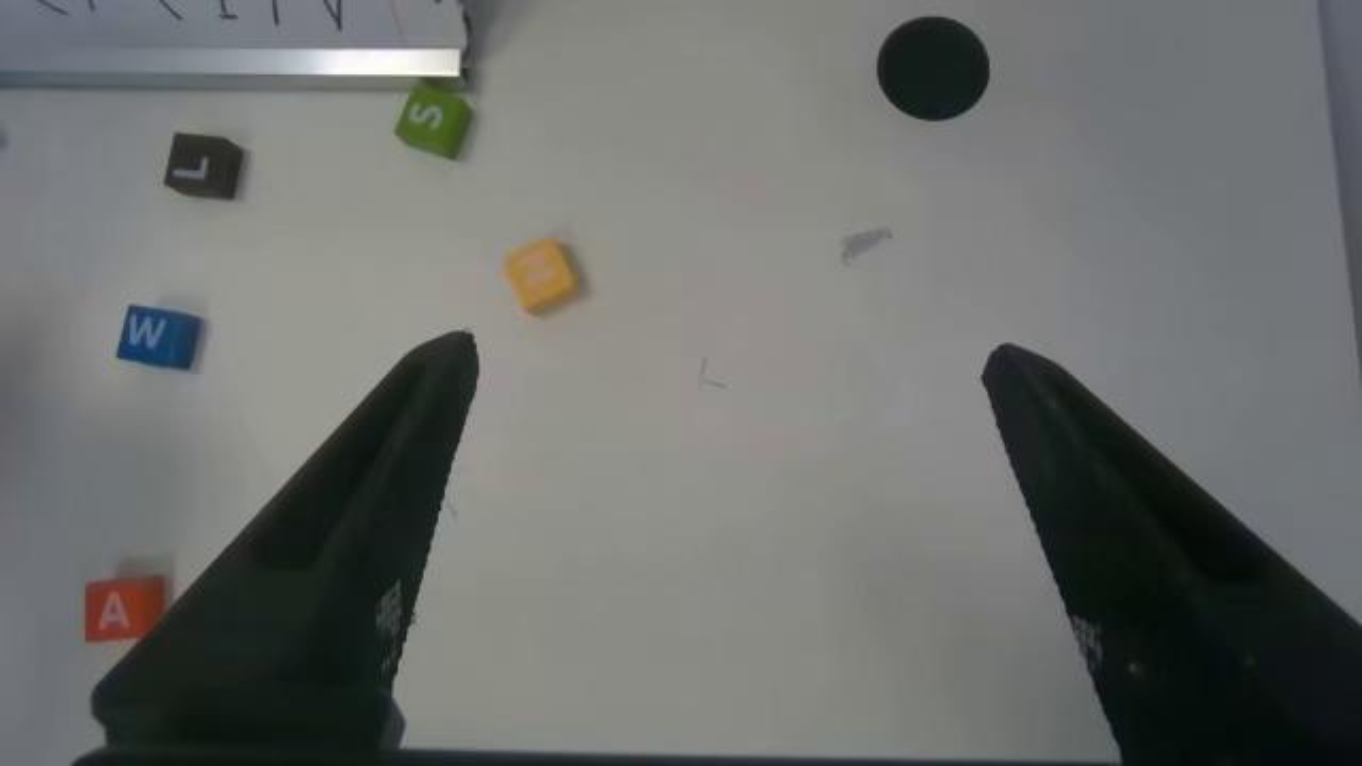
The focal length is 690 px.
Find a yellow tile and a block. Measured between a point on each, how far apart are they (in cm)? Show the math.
Yellow tile: at (541, 275), depth ≈ 34.5 cm
Block: at (158, 339), depth ≈ 35.2 cm
Difference in the image plane ≈ 20.2 cm
Depth difference = 35.2 − 34.5 = 0.7 cm
Straight-line distance = √(difference in the image plane² + depth difference²) = √(20.2² + 0.7²) = 20.2 cm
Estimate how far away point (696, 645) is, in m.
0.337
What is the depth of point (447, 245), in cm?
36.6
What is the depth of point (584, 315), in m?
0.359
